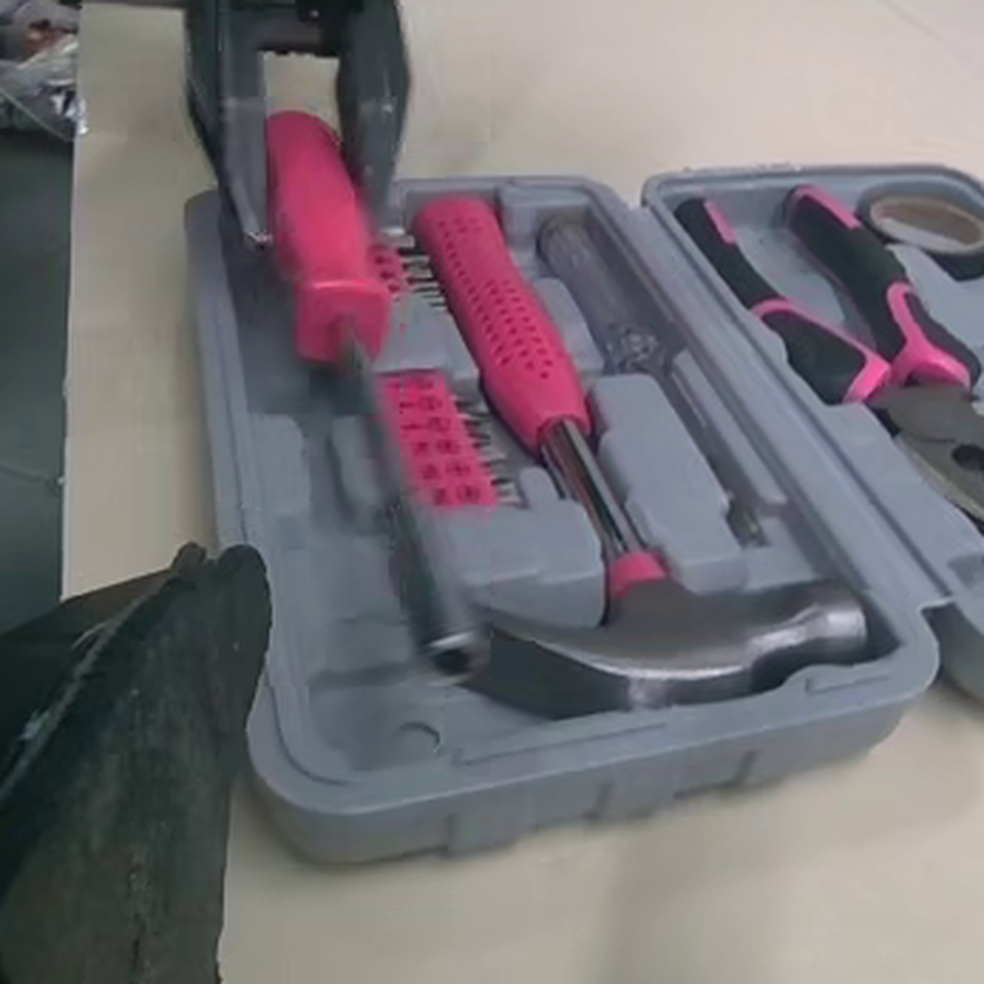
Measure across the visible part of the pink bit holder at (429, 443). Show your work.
Actual span ~ 1.6 cm
Opposite edges: (400, 453), (468, 431)
Span in the image = sqrt((468 - 400)**2 + (453 - 431)**2) = 71 px
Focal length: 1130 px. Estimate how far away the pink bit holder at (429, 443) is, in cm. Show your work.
Distance = focal length * actual span / span in the image = 1130 * 1.6 / 71 = 25.5 cm
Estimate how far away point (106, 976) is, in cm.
6.4
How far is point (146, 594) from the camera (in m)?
0.080
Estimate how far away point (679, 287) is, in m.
0.295
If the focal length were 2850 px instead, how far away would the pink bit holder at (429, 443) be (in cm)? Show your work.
Distance = focal length * actual span / span in the image = 2850 * 1.6 / 71 = 64.2 cm
